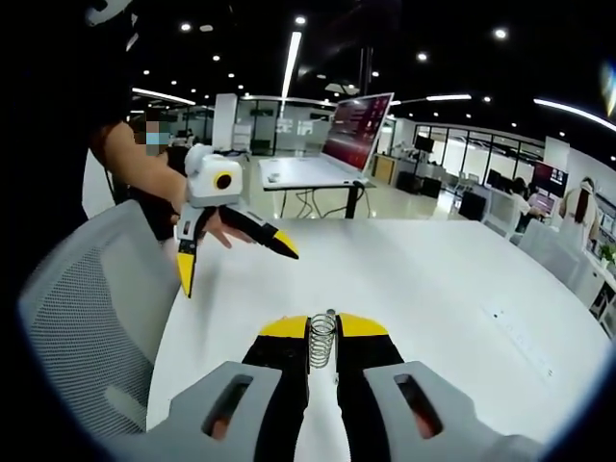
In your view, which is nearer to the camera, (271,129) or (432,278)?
(432,278)

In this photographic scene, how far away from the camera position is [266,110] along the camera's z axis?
488.6 cm

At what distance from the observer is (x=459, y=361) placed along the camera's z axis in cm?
19.9

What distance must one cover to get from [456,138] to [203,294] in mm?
6561

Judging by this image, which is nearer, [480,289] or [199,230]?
[199,230]

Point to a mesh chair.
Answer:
(87, 319)

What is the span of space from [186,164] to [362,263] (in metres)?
0.383

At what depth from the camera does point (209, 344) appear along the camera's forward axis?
213 millimetres

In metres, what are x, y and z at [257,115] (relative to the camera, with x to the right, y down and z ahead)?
(-1.623, -3.109, 4.916)

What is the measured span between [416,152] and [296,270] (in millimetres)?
5258

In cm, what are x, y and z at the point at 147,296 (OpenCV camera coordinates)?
(-25.3, 10.4, 21.6)

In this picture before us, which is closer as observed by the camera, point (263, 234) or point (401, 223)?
point (263, 234)

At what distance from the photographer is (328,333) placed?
4.33 inches

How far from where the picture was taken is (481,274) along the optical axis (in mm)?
408

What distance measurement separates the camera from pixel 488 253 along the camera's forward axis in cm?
52.4

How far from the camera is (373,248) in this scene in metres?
0.499

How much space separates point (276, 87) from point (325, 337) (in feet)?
19.631

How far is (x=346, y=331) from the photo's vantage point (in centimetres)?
8.7
